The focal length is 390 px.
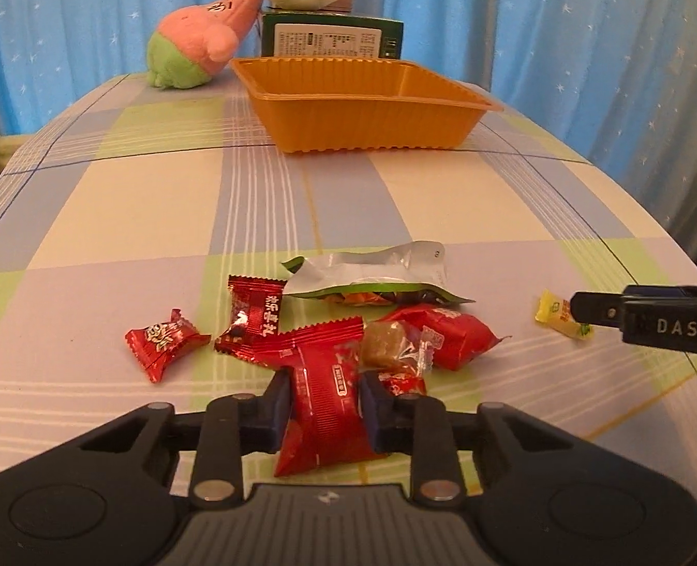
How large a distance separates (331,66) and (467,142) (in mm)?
210

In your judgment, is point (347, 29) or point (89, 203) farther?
point (347, 29)

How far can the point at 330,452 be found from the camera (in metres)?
0.141

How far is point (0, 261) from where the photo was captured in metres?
0.215

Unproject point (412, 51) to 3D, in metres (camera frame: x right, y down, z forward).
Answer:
(0.163, -0.564, 0.814)

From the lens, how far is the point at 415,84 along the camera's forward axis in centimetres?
49.9

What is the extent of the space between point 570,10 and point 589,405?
933mm

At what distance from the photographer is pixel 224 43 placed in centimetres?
45.7

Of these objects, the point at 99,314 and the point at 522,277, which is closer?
the point at 99,314

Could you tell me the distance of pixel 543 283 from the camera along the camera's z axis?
0.275 m

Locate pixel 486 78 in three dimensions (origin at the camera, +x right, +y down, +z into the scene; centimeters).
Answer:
(31.8, -46.2, 75.2)

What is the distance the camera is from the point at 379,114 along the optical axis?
347mm

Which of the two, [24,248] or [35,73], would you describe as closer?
[24,248]

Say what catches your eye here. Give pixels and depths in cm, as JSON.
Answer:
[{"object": "pink-and-green plush toy", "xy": [198, 47], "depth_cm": 46.7}, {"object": "checked pastel tablecloth", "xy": [142, 228], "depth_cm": 26.4}, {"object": "silver-and-green foil pouch", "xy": [374, 274], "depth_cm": 22.1}, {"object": "green printed box", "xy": [333, 36], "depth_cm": 46.9}, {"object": "large red foil-wrapped snack packet", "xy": [323, 399], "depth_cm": 14.3}, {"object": "ribbed orange plastic tray", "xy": [364, 114], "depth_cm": 34.3}]

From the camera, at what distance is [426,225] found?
30.8cm

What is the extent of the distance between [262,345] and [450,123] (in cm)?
32.5

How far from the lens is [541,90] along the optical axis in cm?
80.8

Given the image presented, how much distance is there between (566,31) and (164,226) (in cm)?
96.9
